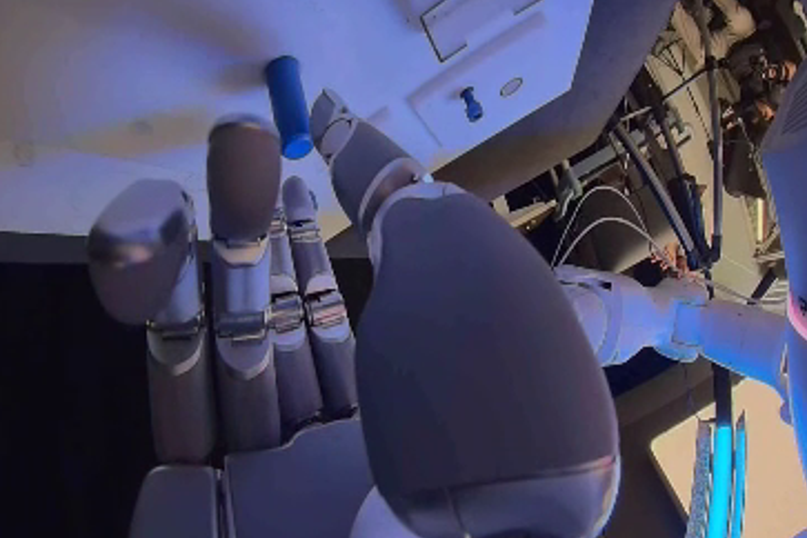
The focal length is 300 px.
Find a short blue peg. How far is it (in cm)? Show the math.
Position in the image: (285, 107)
Edge pixels: (279, 59), (300, 159)
Size in the image = √((300 − 279)² + (159 − 59)²) = 102 px
True size ≈ 4.3 cm
Distance from the camera = focal length × true size ÷ size in the image = 300 × 4.3 ÷ 102 = 12.6 cm
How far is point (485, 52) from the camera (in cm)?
18.5
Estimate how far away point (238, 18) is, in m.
0.11
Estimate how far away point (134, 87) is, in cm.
10.4
